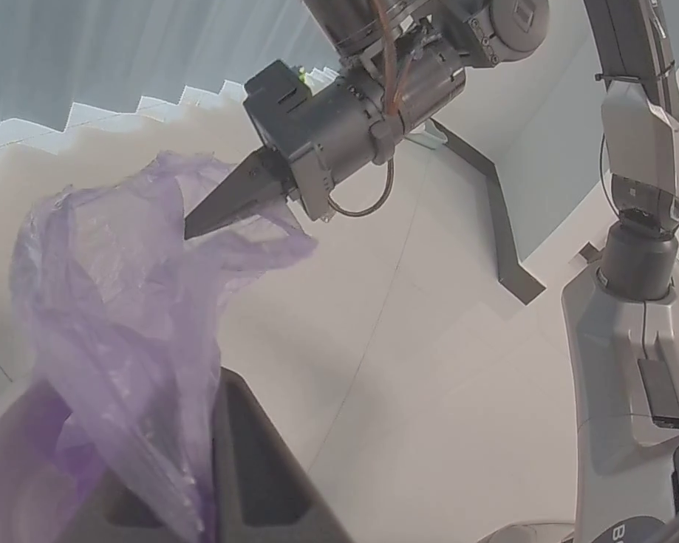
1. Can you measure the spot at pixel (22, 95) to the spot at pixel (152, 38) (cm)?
32.1 centimetres
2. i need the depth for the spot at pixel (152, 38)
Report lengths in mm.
669 millimetres
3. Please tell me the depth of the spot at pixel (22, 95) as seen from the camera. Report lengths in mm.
516 millimetres
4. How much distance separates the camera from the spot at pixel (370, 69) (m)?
0.235 metres
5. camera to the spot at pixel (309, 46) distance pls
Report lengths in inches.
61.2 inches
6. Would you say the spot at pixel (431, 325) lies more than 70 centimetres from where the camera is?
Yes
